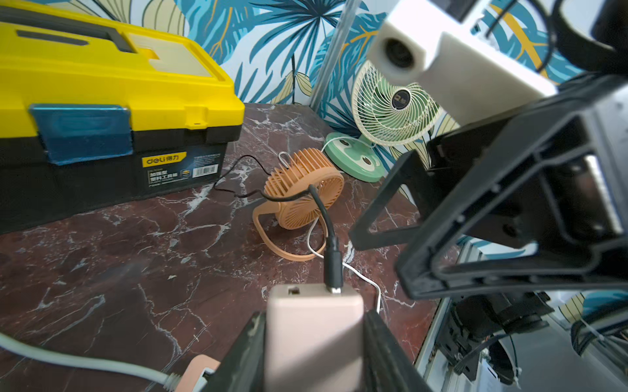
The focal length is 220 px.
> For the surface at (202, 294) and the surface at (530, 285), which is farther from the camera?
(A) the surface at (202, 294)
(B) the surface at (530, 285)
A
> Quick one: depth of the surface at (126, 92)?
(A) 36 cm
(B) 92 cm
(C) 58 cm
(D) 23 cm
D
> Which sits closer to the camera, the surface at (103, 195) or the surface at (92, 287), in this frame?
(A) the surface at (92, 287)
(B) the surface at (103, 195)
A
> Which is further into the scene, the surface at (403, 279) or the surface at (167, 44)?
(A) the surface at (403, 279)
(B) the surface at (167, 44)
B
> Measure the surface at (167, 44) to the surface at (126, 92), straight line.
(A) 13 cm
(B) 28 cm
A
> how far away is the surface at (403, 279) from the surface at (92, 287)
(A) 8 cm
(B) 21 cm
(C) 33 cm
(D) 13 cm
C
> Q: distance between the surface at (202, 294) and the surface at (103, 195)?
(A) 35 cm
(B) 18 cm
B
